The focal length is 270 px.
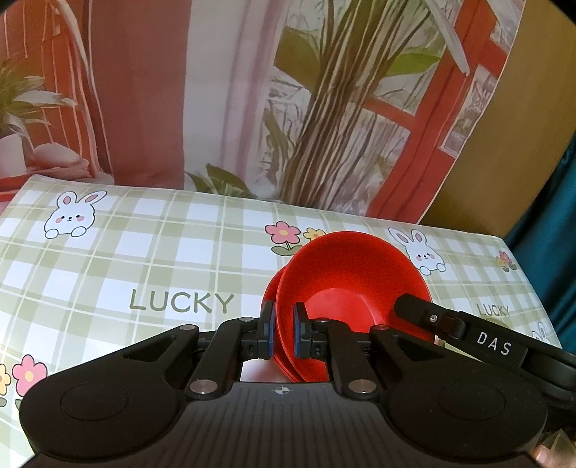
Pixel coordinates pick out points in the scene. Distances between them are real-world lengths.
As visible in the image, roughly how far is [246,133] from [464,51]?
311mm

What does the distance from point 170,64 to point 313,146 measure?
8.12 inches

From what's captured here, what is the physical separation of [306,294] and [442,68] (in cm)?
31.8

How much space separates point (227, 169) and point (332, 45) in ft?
0.698

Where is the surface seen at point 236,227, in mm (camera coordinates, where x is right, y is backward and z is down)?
(-52, -304, -17)

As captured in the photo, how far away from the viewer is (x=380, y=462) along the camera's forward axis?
0.113ft

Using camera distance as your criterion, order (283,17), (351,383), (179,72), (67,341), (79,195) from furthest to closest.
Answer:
(79,195), (179,72), (283,17), (67,341), (351,383)

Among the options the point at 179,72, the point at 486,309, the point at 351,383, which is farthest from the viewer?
the point at 486,309

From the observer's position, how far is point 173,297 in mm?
224

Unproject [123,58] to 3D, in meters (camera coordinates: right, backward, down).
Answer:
(-0.171, -0.199, -0.198)

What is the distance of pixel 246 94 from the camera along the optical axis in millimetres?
270

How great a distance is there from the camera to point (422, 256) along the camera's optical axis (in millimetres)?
351

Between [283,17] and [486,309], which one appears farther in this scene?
[486,309]

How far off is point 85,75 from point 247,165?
25.3cm

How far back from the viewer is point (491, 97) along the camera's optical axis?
25.6 centimetres

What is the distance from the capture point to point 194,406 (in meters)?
0.051

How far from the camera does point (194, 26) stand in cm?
19.2

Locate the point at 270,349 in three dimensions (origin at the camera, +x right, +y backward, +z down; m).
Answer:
(-0.005, -0.101, 0.043)

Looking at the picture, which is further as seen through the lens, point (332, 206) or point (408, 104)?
point (332, 206)

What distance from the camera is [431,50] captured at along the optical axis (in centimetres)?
22.1

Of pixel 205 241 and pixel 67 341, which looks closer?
pixel 67 341

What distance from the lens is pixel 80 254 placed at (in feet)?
0.726

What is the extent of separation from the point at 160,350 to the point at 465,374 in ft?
0.307
